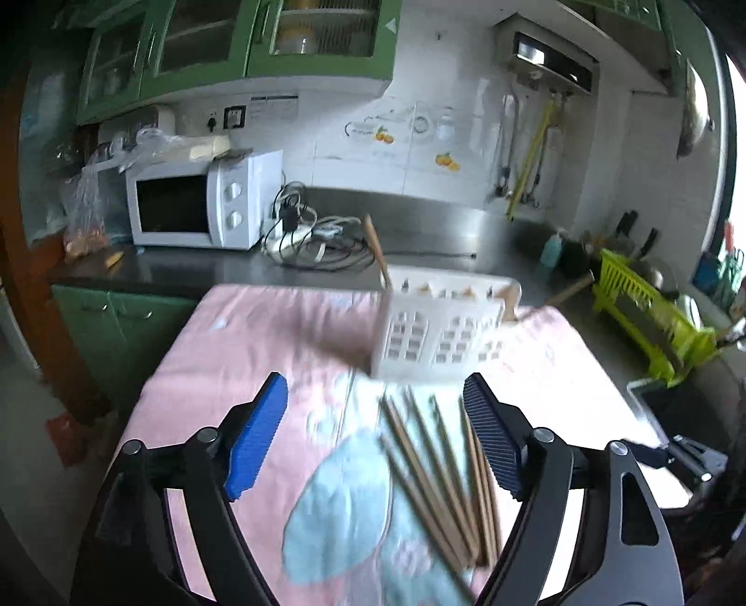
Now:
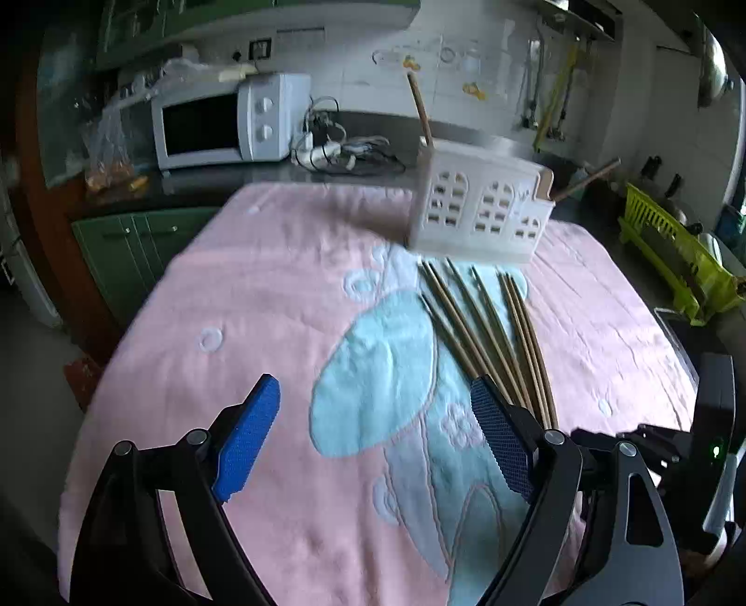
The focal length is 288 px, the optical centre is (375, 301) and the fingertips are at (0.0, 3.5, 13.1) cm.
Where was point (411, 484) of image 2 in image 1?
[368, 603]
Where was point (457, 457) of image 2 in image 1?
[407, 584]
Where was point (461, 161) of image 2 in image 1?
[420, 301]
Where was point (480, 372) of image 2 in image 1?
[430, 512]
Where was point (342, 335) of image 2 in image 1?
[306, 481]
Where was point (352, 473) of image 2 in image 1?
[319, 598]
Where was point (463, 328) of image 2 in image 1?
[418, 469]
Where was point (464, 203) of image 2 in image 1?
[423, 340]
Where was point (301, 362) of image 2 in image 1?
[272, 507]
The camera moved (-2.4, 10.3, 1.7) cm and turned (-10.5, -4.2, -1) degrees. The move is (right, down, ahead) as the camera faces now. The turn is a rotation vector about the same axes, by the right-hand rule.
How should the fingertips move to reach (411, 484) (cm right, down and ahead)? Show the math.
Match in image 1: (368, 603)
Lens distortion: too large to triangulate
Estimated depth ≈ 16.9 cm
Right of the camera ≈ 2.5 cm
Down from the camera ≈ 12.7 cm
From the fingertips = (right, down, depth) - fingertips = (2.5, 12.7, 16.9) - (0.0, 3.5, 13.1) = (2.5, 9.2, 3.8) cm
Is that point where the fingertips would close? no
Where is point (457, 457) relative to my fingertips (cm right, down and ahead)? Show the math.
Match in image 1: (407, 584)
Lens distortion: too large to triangulate
Estimated depth ≈ 18.6 cm
Right of the camera ≈ 6.1 cm
Down from the camera ≈ 11.6 cm
From the fingertips = (right, down, depth) - fingertips = (6.1, 11.6, 18.6) - (0.0, 3.5, 13.1) = (6.1, 8.1, 5.5) cm
Is that point where the fingertips would close? no
